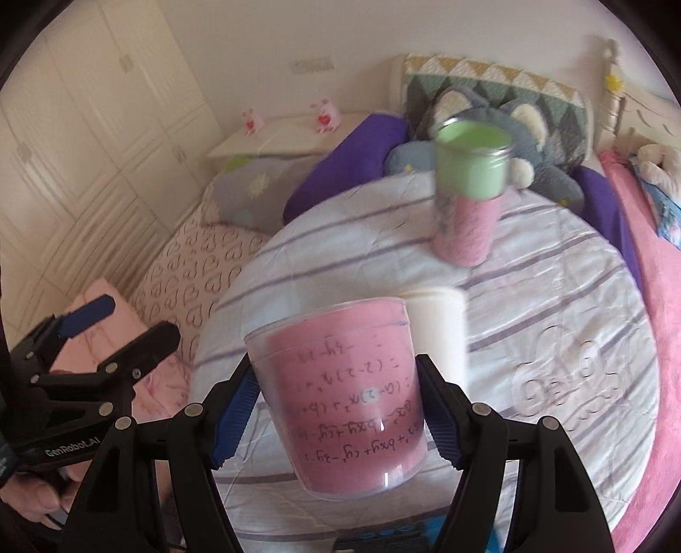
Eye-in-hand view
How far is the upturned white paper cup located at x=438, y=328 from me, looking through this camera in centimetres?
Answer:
roughly 16.0 cm
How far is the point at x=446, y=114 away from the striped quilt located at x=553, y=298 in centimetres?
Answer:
roughly 70.9 cm
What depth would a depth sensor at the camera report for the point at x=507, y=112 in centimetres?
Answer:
roughly 50.9 cm
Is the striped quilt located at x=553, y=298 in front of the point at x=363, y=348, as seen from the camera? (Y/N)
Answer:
N
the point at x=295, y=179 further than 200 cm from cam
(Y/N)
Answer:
N
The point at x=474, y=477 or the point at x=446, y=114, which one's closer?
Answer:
the point at x=474, y=477
